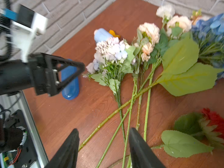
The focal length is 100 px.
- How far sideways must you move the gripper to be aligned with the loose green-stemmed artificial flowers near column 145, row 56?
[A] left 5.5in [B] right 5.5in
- [B] right 5.5in
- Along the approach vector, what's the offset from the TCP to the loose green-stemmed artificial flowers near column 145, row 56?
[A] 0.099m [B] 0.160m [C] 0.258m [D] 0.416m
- [C] 0.258m
